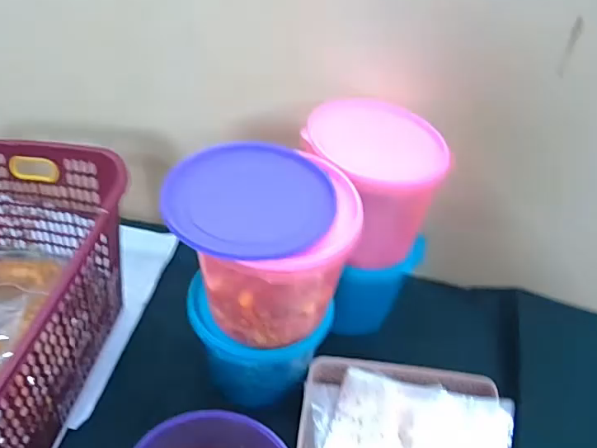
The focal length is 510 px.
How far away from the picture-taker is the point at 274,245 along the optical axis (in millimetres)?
552

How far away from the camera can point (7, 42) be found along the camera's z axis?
0.925 meters

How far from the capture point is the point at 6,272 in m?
0.785

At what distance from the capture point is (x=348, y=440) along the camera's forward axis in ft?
2.237

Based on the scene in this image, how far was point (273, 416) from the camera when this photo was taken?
2.517 ft

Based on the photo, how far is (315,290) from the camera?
0.640 m

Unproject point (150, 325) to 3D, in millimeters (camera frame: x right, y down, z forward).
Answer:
(-276, 189, 903)

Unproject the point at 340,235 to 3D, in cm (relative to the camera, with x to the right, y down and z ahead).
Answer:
(4.9, 1.2, 58.4)

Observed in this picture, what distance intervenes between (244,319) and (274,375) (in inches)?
5.83

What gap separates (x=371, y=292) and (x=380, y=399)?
17.0 cm

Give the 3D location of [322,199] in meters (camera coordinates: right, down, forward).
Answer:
(0.029, -0.029, 0.600)

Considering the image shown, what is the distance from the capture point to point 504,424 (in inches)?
27.48

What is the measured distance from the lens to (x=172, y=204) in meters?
0.580

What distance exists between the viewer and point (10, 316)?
0.631 metres
